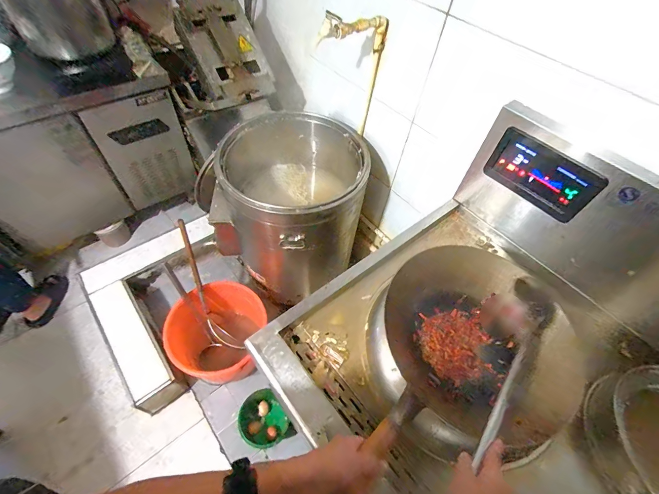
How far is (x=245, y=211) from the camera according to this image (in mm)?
1221

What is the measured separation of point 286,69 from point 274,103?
0.564 ft

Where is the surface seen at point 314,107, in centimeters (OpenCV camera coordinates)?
(-7.5, -72.1, 159.4)

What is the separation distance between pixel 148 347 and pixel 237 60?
1469 millimetres

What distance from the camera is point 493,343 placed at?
2.372 feet

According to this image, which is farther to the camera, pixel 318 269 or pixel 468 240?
pixel 318 269

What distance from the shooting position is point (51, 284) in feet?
4.872

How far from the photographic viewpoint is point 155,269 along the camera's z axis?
60.70 inches

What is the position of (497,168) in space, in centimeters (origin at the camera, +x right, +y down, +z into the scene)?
(45.9, -21.3, 84.0)

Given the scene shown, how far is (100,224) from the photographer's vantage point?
5.829ft

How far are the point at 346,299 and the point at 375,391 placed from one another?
8.81 inches

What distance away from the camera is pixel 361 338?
2.440 feet

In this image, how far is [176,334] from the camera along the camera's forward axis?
1.284 m

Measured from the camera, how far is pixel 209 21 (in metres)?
1.232

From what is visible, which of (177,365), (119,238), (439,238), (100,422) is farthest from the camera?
(119,238)

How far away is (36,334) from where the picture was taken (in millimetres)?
1461

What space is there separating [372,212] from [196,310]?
88.2cm

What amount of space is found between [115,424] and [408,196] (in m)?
1.568

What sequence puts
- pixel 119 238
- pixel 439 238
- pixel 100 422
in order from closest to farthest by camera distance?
pixel 439 238
pixel 100 422
pixel 119 238

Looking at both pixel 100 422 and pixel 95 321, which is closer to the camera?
pixel 100 422

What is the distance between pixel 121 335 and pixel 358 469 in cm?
160.4

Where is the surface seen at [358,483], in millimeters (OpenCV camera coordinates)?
(37, 306, 398)

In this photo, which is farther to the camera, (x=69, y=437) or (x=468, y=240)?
(x=69, y=437)
